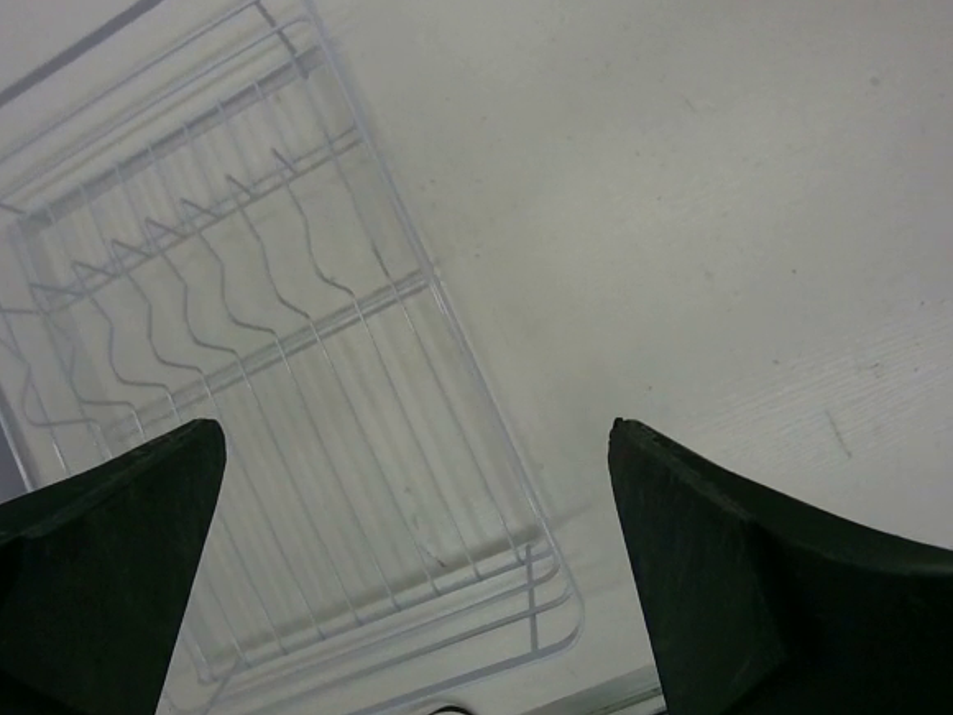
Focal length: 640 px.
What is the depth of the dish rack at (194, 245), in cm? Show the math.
Real span ≈ 52.7 cm
Opposite edges: (79, 43), (386, 711)
Apparent span = √((386 - 79)² + (711 - 43)²) = 735 px
Depth = focal length × real span / apparent span = 640 × 52.7 / 735 = 45.9 cm
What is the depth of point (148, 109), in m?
0.458
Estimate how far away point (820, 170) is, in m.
0.375
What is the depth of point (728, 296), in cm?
38.9
